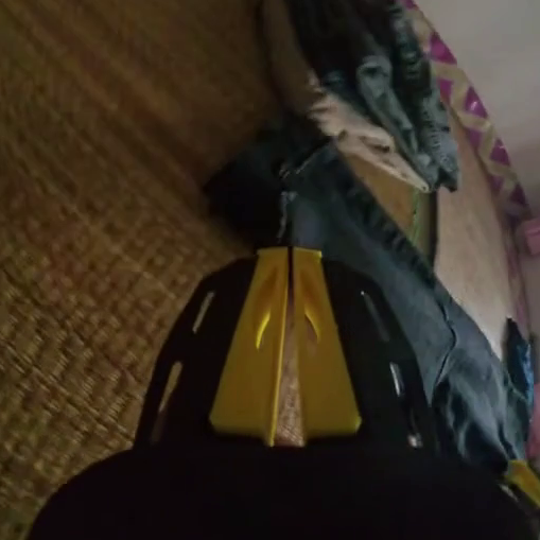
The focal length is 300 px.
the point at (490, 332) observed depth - 792 millimetres
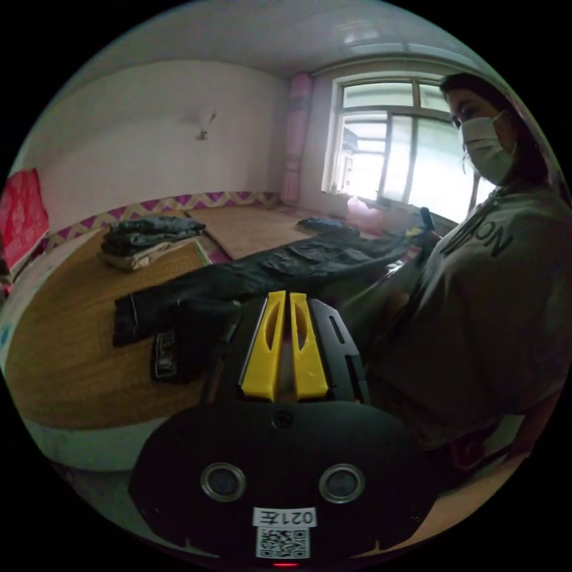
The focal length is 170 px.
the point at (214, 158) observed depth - 1827 millimetres
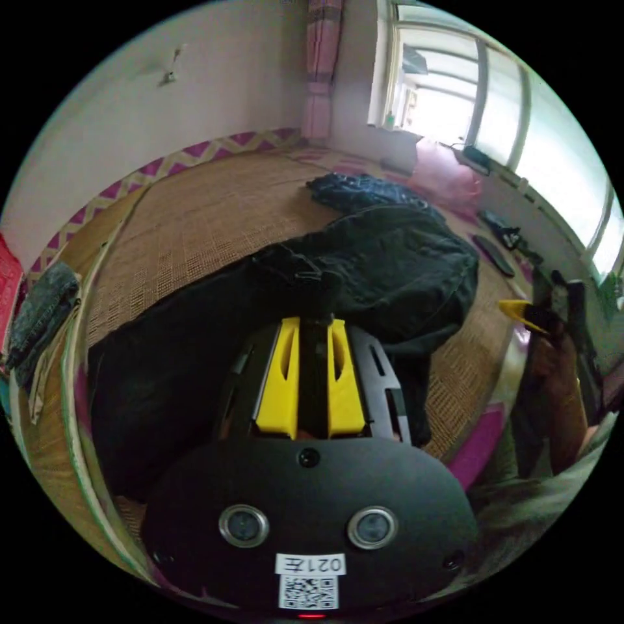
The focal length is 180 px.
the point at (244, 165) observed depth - 962 millimetres
